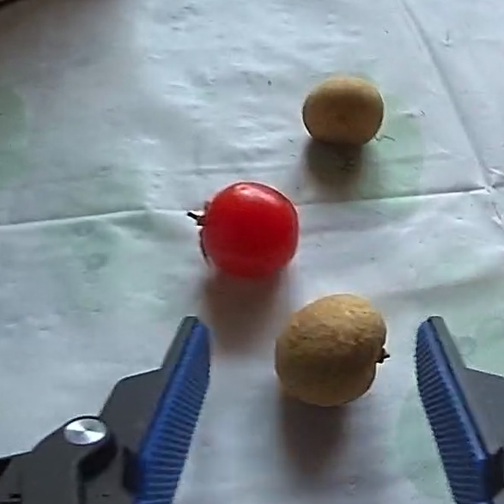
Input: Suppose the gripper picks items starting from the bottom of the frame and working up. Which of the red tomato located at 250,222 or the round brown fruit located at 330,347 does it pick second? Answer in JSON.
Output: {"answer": "the red tomato"}
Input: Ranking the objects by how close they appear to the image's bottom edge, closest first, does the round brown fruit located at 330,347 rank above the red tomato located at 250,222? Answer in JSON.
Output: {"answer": "yes"}
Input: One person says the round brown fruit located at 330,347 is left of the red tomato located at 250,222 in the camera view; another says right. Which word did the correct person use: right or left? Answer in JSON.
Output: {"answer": "right"}
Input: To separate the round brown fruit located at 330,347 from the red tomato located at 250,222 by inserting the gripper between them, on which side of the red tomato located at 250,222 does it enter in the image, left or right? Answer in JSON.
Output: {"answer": "right"}
